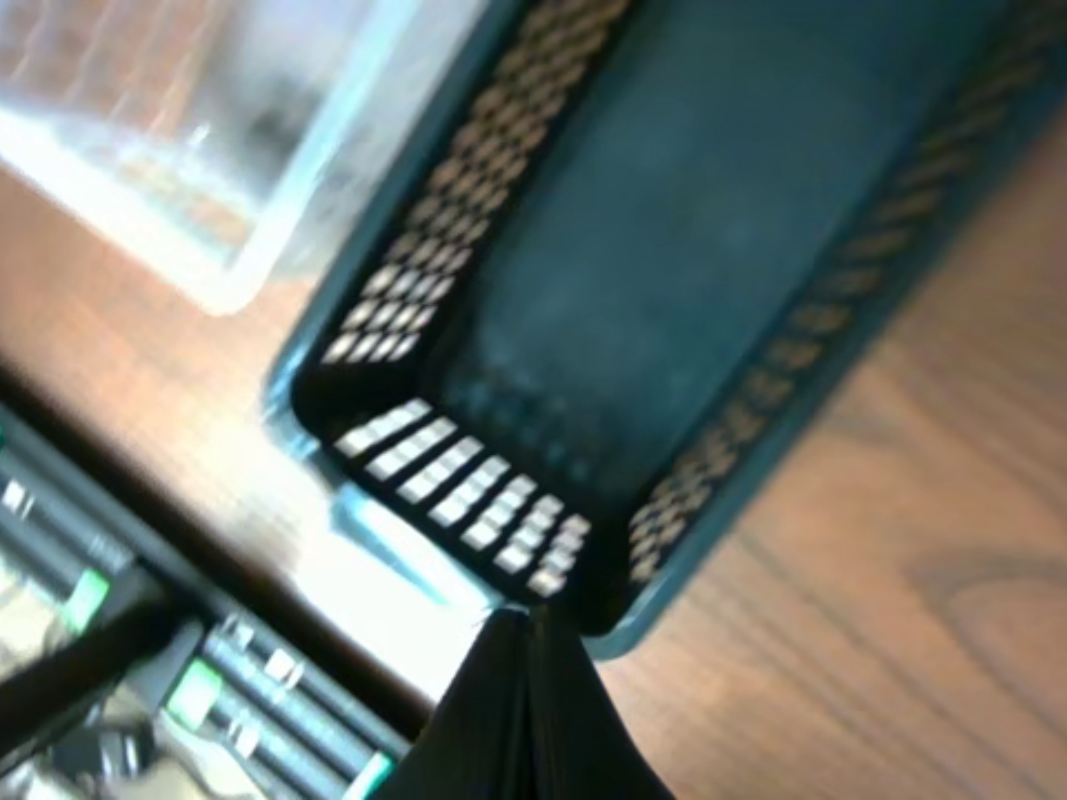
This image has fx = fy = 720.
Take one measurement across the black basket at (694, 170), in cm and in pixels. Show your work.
Physical size ≈ 13.1 cm
Opposite edges: (462, 56), (853, 357)
Size in the image = √((853 − 462)² + (357 − 56)²) = 493 px
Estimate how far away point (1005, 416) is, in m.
0.247
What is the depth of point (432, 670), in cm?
30.3
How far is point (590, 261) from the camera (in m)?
0.270
